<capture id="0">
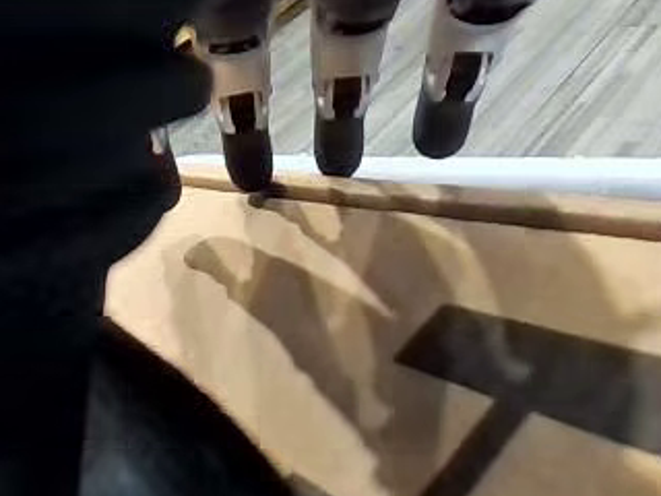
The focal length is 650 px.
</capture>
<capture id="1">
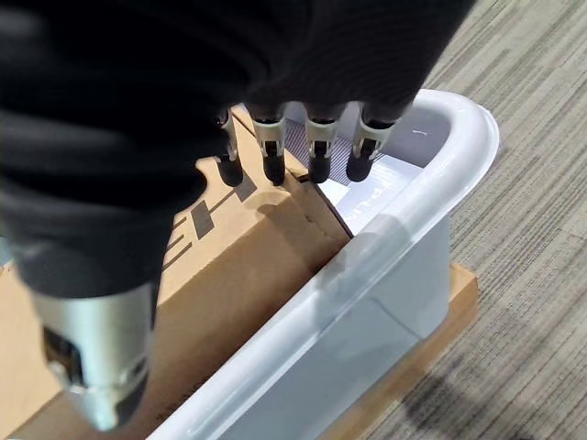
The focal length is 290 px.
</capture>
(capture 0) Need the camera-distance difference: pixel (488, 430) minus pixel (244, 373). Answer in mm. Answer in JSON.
{"value_mm": -30}

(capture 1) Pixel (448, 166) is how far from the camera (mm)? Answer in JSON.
{"value_mm": 164}

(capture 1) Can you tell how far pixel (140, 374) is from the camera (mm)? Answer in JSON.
{"value_mm": 73}

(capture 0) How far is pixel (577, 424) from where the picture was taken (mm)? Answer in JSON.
{"value_mm": 120}

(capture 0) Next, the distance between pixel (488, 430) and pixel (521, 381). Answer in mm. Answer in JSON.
{"value_mm": 13}

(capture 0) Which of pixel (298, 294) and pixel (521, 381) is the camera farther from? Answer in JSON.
{"value": "pixel (298, 294)"}

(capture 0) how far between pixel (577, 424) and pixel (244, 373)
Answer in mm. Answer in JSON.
{"value_mm": 71}

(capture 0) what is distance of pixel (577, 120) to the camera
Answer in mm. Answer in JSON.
{"value_mm": 1344}

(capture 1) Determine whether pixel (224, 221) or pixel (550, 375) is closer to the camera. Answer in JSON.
{"value": "pixel (224, 221)"}

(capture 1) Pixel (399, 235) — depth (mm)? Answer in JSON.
{"value_mm": 158}

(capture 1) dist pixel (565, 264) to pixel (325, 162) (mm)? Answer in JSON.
{"value_mm": 607}

